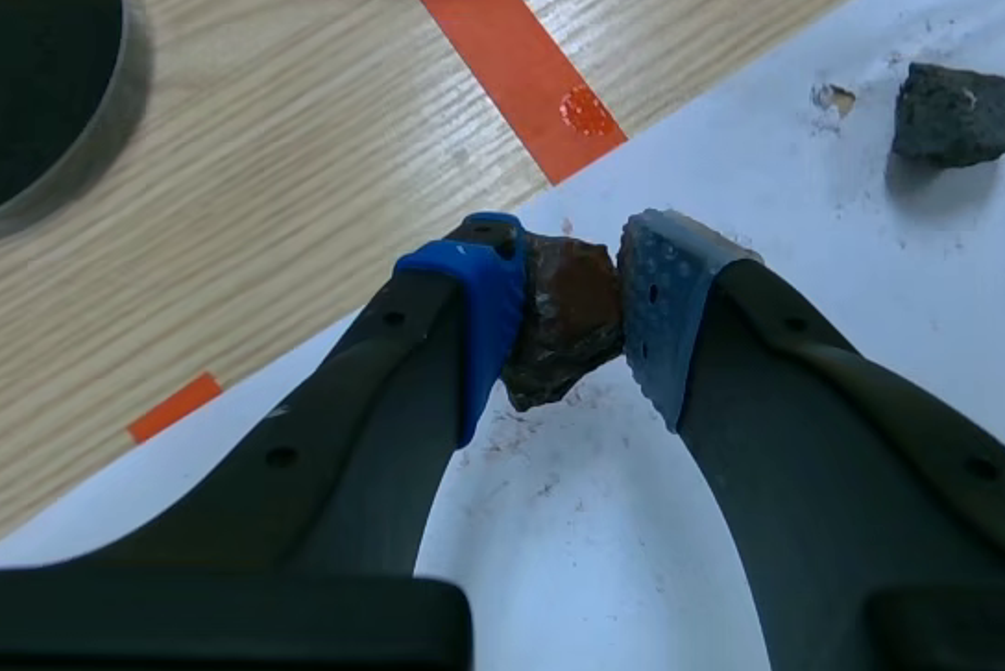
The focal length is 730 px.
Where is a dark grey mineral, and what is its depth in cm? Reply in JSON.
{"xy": [961, 111], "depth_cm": 13.9}
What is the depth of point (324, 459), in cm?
7.5
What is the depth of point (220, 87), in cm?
16.7
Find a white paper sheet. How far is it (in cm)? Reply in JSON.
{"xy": [948, 324], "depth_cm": 14.6}
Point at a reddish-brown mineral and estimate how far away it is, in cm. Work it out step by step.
Location: (568, 322)
Opposite edges: (554, 401), (583, 243)
Span in the image = √((583 − 554)² + (401 − 243)²) = 161 px
Actual span ≈ 3.3 cm
Depth = focal length × actual span / span in the image = 730 × 3.3 / 161 = 15.0 cm
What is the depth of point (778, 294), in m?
0.102
